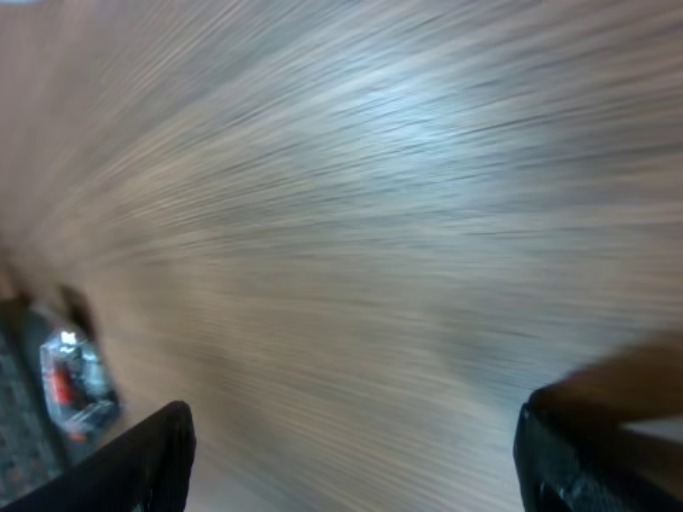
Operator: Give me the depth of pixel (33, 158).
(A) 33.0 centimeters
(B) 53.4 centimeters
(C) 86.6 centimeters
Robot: (A) 33.0 centimeters
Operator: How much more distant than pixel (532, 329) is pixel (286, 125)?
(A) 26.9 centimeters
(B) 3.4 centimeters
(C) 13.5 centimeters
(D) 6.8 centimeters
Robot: (B) 3.4 centimeters
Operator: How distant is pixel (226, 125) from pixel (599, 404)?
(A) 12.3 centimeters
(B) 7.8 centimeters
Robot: (A) 12.3 centimeters
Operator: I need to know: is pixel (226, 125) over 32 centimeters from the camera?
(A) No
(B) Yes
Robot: (A) No
